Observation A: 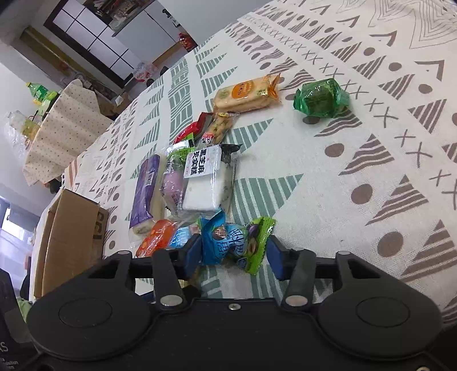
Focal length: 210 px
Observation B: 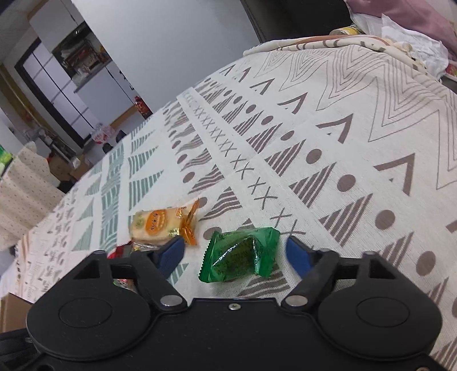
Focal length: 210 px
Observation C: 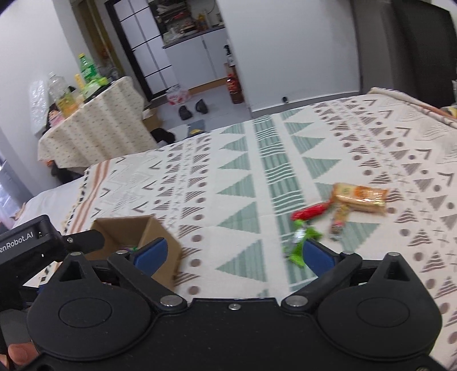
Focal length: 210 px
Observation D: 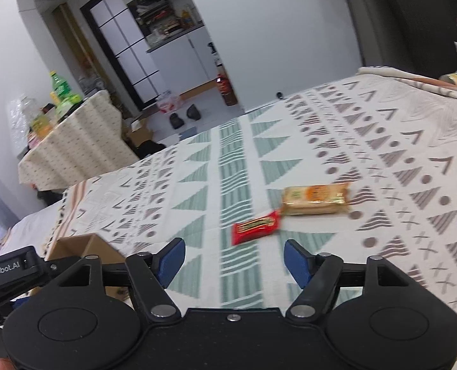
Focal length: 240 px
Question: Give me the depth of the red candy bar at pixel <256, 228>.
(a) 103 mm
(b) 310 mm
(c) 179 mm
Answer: b

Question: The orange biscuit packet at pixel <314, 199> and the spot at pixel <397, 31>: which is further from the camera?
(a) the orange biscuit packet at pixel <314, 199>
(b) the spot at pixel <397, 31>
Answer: b

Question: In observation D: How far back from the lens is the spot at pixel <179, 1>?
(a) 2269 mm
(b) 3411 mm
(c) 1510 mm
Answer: a

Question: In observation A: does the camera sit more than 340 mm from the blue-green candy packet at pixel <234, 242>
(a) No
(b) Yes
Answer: a

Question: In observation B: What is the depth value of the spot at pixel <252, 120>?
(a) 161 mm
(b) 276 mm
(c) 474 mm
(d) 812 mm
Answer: b

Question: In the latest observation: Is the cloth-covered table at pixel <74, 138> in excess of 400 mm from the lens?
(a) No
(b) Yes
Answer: b

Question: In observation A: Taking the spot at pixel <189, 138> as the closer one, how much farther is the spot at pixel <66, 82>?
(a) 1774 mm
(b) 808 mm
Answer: a

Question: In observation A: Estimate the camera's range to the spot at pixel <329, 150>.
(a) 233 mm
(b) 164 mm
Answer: b

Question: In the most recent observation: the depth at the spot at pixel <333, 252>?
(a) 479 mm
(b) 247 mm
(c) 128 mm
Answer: b

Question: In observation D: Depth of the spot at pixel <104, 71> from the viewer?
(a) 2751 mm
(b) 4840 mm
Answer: a

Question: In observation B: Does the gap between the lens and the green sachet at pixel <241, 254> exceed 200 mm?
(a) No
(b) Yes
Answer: a

